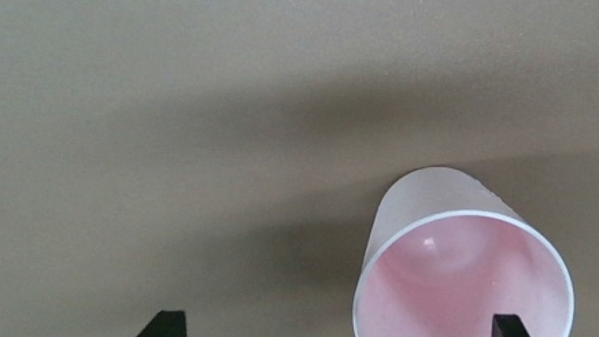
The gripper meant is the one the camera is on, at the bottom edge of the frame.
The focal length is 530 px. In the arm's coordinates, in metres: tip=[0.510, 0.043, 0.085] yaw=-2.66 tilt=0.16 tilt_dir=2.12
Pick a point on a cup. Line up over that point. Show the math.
Cup: pixel (459, 306)
Where the gripper would land: (350, 205)
Offset right in the image ≈ 0.049 m
Offset up in the image ≈ -0.034 m
Image right, in the arm's axes = (cos(yaw), sin(yaw)) = (cos(-2.66), sin(-2.66)) = (-0.886, -0.463)
Image up, in the arm's axes = (-sin(yaw), cos(yaw)) = (0.463, -0.886)
Move = offset right × image right + offset up × image up = 0.049 × (-0.886, -0.463) + (-0.034) × (0.463, -0.886) = (-0.059, 0.007) m
New position = tip + move = (0.510, 0.043) + (-0.059, 0.007) = (0.451, 0.050) m
Length of the move = √((-0.059)² + 0.007²) = 0.059 m
Lined up already (within 0.02 m)? 0.059 ≥ 0.02, so no
